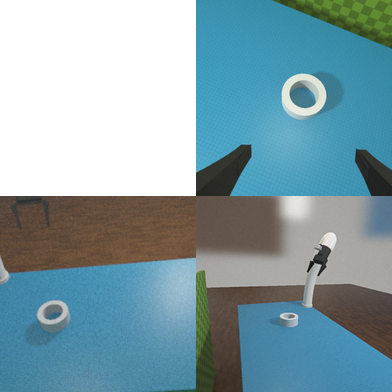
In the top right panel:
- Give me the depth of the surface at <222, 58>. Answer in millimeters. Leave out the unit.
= 506
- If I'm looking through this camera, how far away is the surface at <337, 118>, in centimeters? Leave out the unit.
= 47.3
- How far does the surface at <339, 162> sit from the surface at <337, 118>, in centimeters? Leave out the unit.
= 11.5
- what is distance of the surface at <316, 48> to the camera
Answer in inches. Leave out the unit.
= 21.4
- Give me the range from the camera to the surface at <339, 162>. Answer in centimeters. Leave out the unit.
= 43.4
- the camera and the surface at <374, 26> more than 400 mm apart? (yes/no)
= yes
